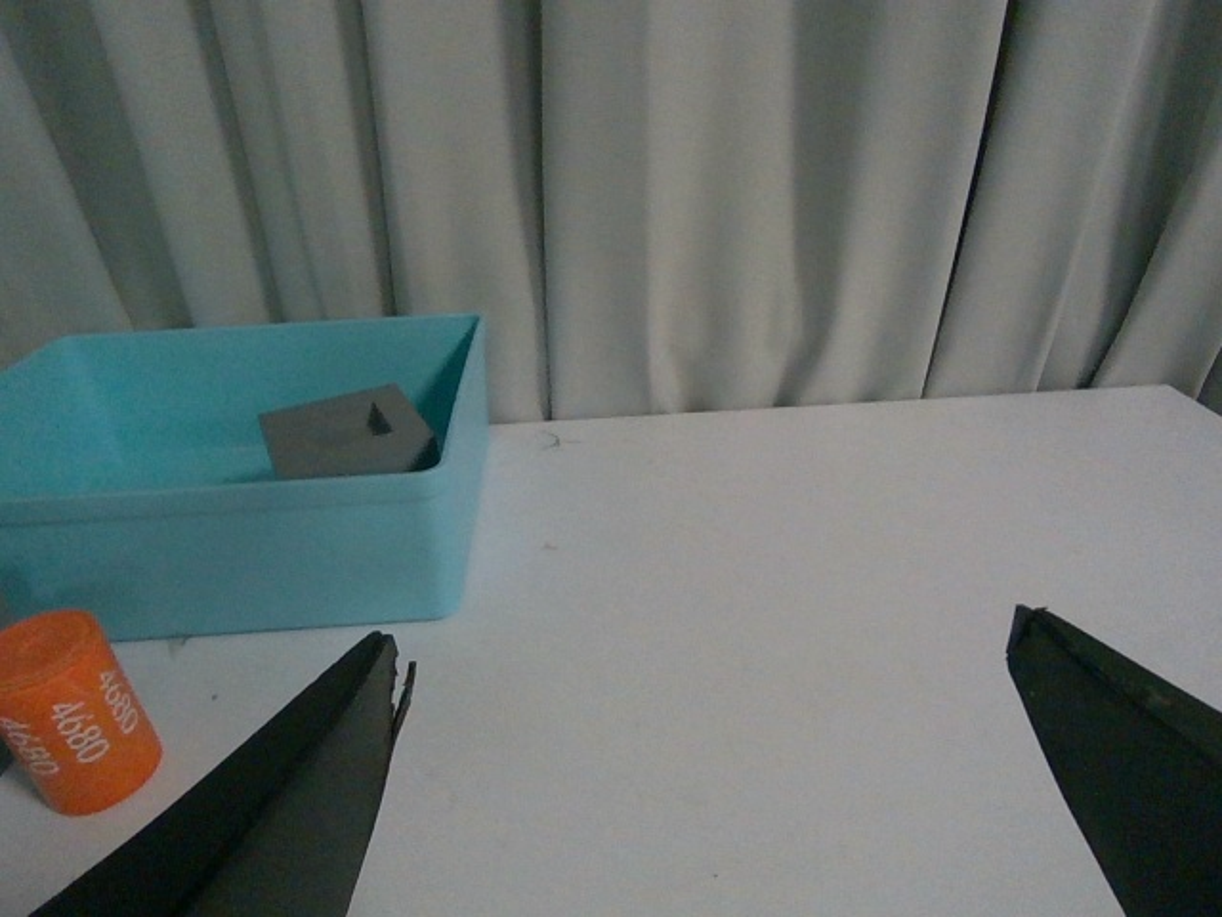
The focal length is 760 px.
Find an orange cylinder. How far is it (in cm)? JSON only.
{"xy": [73, 721], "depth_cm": 30.7}
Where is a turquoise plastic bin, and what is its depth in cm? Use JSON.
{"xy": [142, 554], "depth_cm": 38.8}
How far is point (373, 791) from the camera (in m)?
0.09
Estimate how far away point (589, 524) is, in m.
0.51
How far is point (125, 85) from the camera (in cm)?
47.4
